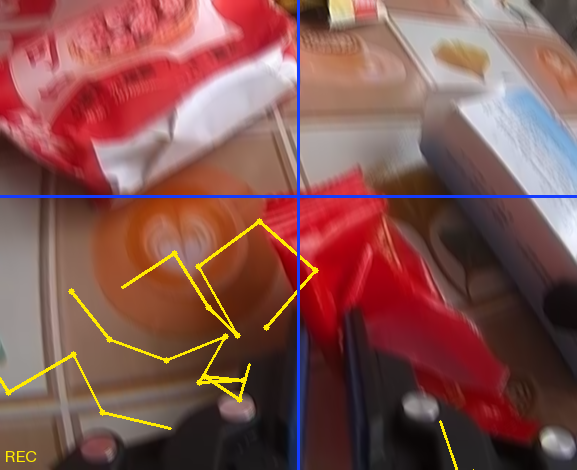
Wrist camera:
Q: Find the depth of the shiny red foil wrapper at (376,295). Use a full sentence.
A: The distance from the camera to the shiny red foil wrapper at (376,295) is 117 mm.
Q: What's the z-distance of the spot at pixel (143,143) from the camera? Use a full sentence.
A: The camera sees the spot at pixel (143,143) at a depth of 131 mm.
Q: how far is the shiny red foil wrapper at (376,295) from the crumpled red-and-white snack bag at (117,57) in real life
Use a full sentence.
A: The 3D distance between the crumpled red-and-white snack bag at (117,57) and the shiny red foil wrapper at (376,295) comes to 159 mm.
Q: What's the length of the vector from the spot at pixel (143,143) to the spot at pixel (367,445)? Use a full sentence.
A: The straight-line distance between the spot at pixel (143,143) and the spot at pixel (367,445) is 106 mm.
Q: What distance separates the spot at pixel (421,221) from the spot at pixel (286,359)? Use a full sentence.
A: The spot at pixel (421,221) and the spot at pixel (286,359) sit about 106 mm from each other.
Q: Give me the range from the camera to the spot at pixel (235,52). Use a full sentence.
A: The spot at pixel (235,52) appears at a camera distance of 194 mm.
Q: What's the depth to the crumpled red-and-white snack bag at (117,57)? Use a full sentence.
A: In camera coordinates, the crumpled red-and-white snack bag at (117,57) has a depth of 185 mm.
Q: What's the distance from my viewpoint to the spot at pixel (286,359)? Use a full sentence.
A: The scene depth at the spot at pixel (286,359) is 94 mm.
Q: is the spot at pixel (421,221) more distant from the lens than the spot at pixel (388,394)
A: yes
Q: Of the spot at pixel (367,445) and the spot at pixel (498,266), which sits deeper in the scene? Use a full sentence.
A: Comparing how far the spot at pixel (367,445) and the spot at pixel (498,266) are from the camera, the farther is the spot at pixel (498,266).
